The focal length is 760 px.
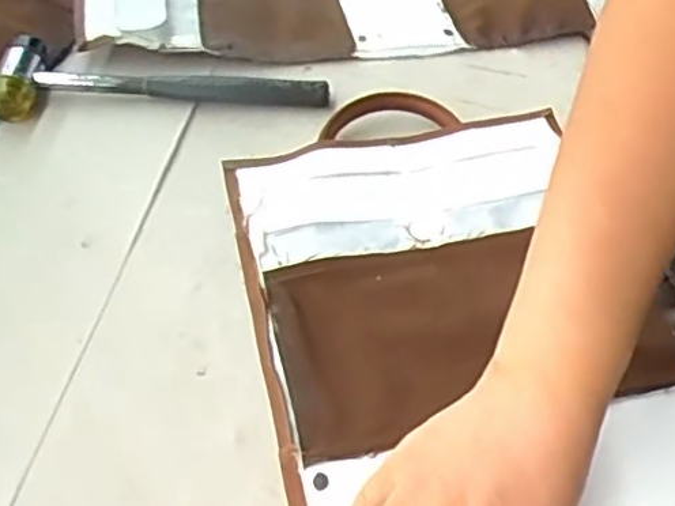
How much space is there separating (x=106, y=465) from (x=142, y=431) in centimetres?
2.3

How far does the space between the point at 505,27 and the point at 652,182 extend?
1.201ft

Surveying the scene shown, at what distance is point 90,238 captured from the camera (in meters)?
0.463

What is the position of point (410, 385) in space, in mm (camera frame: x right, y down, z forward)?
(37, 68, 391)

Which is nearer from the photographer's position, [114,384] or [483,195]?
[114,384]

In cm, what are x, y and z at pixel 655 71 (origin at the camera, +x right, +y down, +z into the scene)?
(12.7, -7.3, 30.5)

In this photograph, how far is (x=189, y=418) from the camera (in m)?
0.381

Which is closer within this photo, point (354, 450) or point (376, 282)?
point (354, 450)

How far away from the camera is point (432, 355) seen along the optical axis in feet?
1.324

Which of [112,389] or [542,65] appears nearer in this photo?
[112,389]

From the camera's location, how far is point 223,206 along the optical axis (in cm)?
49.4

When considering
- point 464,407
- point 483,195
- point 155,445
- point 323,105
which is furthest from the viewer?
point 323,105

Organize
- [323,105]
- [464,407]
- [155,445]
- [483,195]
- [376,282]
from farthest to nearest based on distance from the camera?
[323,105] > [483,195] > [376,282] > [155,445] > [464,407]

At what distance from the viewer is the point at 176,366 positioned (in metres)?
0.402

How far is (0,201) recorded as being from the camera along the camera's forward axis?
0.479 metres

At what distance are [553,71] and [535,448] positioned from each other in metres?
0.387

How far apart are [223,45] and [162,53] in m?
0.052

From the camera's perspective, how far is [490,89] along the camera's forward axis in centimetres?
59.2

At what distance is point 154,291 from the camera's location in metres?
0.433

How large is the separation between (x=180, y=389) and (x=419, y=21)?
40.1cm

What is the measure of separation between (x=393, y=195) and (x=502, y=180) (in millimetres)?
73

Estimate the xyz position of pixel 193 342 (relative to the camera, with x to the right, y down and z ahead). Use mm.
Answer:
(-78, 48, 414)

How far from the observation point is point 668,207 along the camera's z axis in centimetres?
30.8
